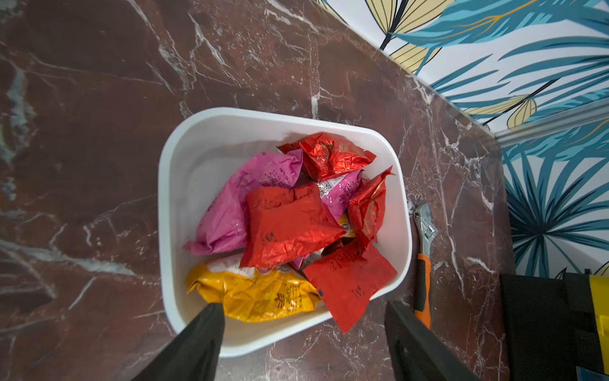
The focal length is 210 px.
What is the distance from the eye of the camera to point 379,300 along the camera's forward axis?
299mm

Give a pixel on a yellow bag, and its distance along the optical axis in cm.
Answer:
(257, 294), 16.7 cm

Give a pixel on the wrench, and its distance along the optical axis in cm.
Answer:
(423, 257), 34.5 cm

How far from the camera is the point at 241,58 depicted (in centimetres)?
24.6

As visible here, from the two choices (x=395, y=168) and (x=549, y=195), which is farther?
(x=549, y=195)

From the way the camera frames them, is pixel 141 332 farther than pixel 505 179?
No

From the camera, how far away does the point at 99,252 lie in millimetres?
162

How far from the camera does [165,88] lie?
201 mm

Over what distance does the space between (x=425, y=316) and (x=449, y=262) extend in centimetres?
13.3

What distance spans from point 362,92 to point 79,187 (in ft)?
1.165

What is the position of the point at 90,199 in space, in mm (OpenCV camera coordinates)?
(-164, 7, 164)

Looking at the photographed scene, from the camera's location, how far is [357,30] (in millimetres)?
372

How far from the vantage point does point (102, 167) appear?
17.0 cm

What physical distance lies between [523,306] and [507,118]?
45.3 cm

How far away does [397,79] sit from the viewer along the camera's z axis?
40.3cm

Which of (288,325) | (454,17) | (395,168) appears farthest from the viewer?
(454,17)

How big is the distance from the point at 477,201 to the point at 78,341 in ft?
2.184

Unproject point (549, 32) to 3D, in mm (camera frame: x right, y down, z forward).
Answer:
(435, -260, 376)

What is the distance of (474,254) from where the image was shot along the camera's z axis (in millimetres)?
453
